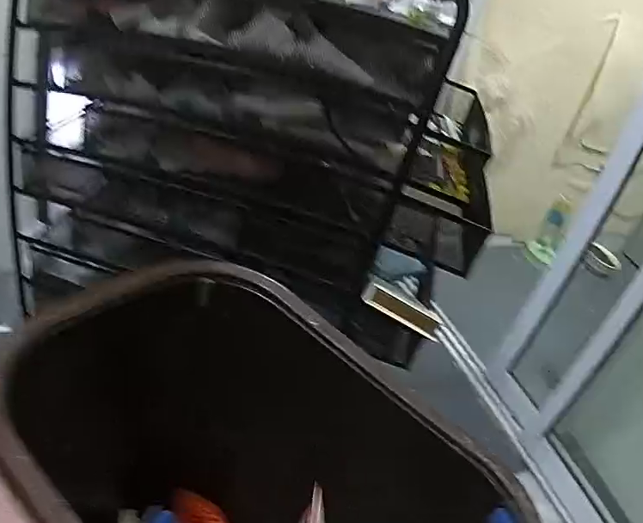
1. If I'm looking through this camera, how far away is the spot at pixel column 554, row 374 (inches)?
44.8 in
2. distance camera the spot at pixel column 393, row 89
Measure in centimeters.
47.8 cm
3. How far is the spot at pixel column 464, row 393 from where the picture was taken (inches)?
49.4 in
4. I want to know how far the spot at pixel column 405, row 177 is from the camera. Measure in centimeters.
49.6 cm
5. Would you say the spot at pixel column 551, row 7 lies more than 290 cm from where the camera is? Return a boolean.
false
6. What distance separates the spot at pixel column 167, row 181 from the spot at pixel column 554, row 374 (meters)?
0.976 m
